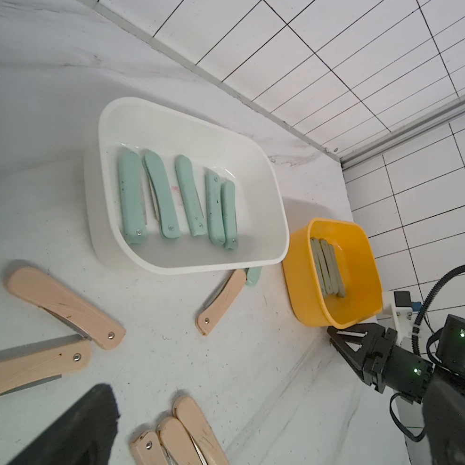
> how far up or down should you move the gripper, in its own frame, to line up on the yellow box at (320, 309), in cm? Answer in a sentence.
For the arm to point straight at the yellow box at (320, 309), its up/down shift in the gripper's frame is 22.5 cm down.
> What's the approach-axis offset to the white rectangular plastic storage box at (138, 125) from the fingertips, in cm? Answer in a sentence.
Measured along the approach axis, the fingertips are short of the white rectangular plastic storage box at (138, 125) by 27.5 cm.
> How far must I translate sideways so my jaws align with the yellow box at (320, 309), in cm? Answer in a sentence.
Relative to the jaws, the side-to-side position of the yellow box at (320, 309) is 8.3 cm to the right.
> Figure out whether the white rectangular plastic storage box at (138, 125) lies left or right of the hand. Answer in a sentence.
Relative to my fingers, the white rectangular plastic storage box at (138, 125) is on my left.
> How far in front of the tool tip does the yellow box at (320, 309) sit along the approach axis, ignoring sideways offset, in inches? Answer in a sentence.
Projected onto the approach axis, the distance from the fingertips to the yellow box at (320, 309) comes to 11.3 in.
